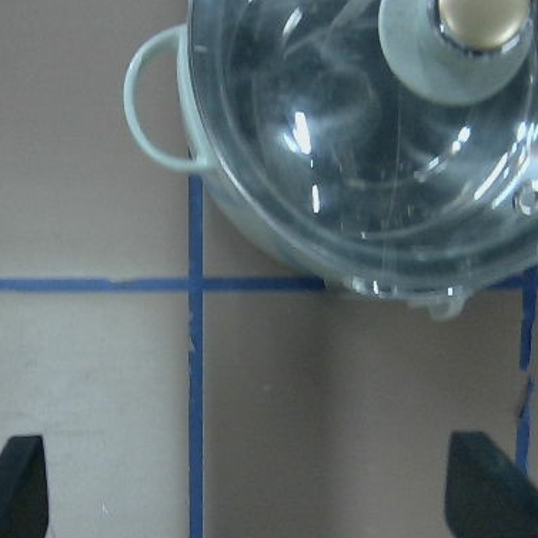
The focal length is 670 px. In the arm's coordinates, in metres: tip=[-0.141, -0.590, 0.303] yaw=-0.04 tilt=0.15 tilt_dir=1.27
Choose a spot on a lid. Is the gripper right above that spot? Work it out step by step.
Lid: pixel (421, 151)
Going straight down, the gripper lands at: (207, 317)
Gap right in the image ≈ 0.130 m
Gap up in the image ≈ 0.105 m
Image right, in the arm's axes = (cos(yaw), sin(yaw)) = (cos(-0.04), sin(-0.04)) = (0.999, -0.040)
Image up, in the arm's axes = (-sin(yaw), cos(yaw)) = (0.040, 0.999)
Move = gap right × image right + gap up × image up = 0.130 × (0.999, -0.040) + 0.105 × (0.040, 0.999) = (0.134, 0.100) m
New position = tip + move = (-0.141, -0.590) + (0.134, 0.100) = (-0.007, -0.490) m
Distance to move = √(0.134² + 0.100²) = 0.167 m
Lined up (within 0.02 m)? 0.167 ≥ 0.02, so no
